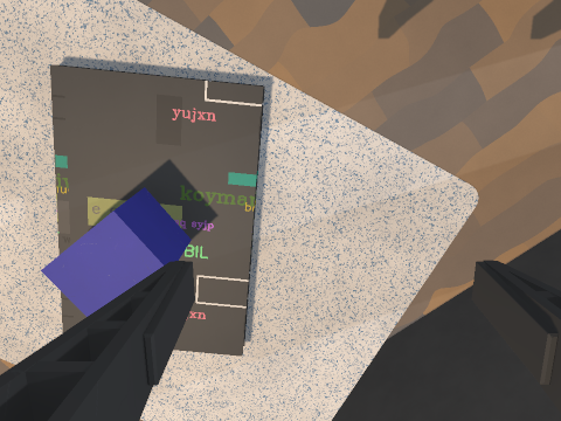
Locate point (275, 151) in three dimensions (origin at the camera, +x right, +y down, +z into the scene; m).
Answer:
(-0.003, -0.035, 0.281)

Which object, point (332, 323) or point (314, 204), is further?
point (332, 323)

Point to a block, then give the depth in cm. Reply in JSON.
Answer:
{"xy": [118, 253], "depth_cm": 23.8}

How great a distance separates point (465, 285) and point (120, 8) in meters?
0.265

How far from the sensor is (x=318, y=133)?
0.277m

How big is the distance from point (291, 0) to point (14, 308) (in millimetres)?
263

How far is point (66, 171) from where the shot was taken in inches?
10.89

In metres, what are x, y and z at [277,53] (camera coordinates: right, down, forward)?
(-0.002, -0.089, 0.266)

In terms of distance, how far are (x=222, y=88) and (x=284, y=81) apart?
0.119 ft

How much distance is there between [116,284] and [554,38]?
10.68 inches

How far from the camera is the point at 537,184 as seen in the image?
0.281 metres

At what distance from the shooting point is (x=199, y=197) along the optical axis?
10.95 inches

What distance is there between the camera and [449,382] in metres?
0.747

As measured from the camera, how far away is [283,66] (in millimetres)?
268

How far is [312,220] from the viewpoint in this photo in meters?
0.293

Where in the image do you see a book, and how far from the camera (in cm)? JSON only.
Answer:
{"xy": [179, 167], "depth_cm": 27.3}

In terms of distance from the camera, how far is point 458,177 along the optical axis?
0.282 metres
